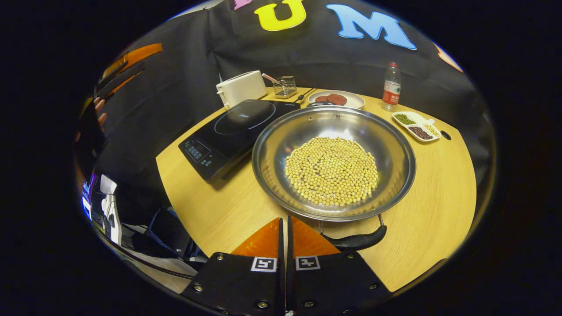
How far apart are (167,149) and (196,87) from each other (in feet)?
2.504

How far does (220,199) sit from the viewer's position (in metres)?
0.248

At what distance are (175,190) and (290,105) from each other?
0.412 m

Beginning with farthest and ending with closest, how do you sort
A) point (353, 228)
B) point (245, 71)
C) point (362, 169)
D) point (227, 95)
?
1. point (245, 71)
2. point (227, 95)
3. point (362, 169)
4. point (353, 228)

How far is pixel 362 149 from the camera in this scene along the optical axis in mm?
255

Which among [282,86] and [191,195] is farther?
[282,86]

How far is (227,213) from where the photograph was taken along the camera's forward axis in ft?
0.737

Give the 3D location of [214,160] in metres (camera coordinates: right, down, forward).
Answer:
(-0.138, -0.002, 0.266)

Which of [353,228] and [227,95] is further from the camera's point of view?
[227,95]

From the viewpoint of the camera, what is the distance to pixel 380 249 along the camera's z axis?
13.0cm

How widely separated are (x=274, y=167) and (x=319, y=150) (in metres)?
0.103

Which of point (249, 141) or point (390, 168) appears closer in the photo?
point (390, 168)

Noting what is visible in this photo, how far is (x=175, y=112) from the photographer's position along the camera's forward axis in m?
0.819

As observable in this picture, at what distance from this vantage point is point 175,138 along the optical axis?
0.908m

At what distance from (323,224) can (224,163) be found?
214 millimetres

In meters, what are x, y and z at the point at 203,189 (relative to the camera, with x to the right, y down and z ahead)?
(-0.172, 0.070, 0.271)

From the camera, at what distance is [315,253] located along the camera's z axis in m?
0.074

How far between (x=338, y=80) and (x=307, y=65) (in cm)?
17.7

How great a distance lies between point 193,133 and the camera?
1.223 ft

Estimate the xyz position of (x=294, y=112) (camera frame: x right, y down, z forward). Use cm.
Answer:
(2.7, -12.0, 28.8)

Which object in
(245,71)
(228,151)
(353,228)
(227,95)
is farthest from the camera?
(245,71)

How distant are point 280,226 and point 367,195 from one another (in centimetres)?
15.6

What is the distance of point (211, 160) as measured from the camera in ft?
0.877
